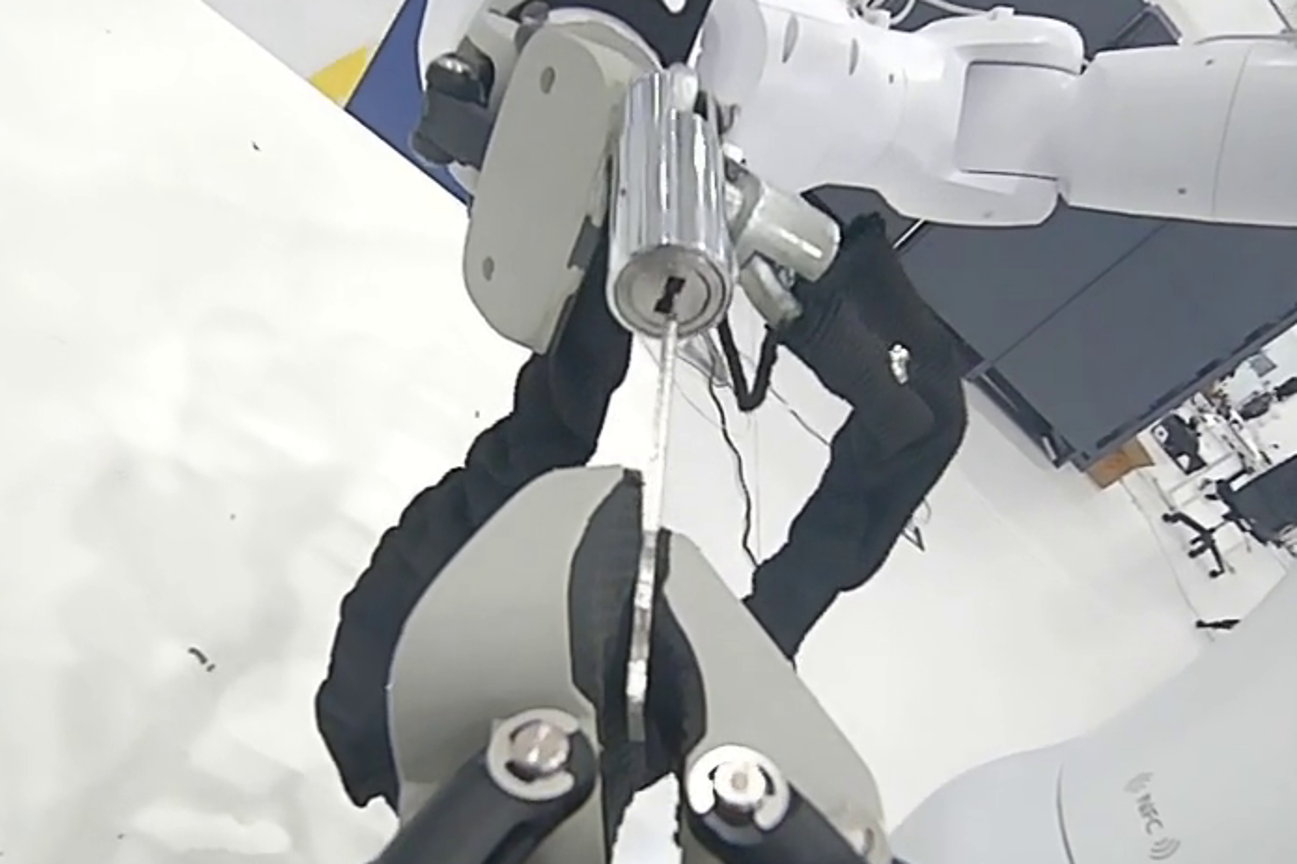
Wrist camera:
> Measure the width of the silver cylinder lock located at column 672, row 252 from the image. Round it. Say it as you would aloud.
Two centimetres.
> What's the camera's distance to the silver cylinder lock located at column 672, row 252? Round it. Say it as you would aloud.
Thirteen centimetres.
